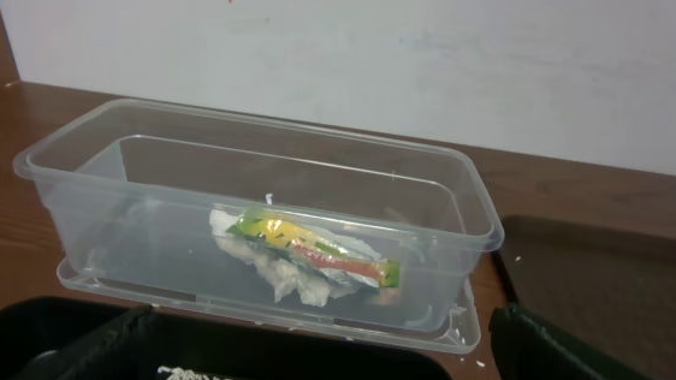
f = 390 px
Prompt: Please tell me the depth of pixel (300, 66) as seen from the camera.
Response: 0.58 m

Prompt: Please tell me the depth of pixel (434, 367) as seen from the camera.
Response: 0.23 m

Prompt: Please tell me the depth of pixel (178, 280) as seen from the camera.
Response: 0.29 m

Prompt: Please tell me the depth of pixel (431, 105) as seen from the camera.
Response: 0.60 m

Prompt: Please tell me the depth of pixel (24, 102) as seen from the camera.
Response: 0.56 m

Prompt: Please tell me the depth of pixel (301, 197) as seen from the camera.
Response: 0.39 m

